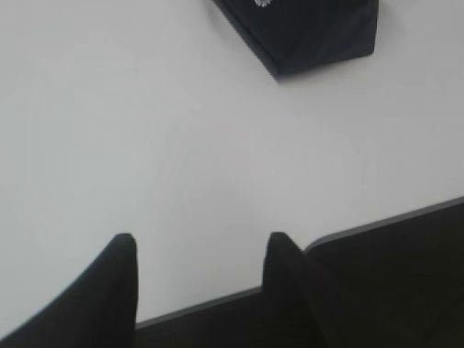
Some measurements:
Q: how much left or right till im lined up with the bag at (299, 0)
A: right by 3.7 inches
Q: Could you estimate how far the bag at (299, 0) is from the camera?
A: approx. 16.3 inches
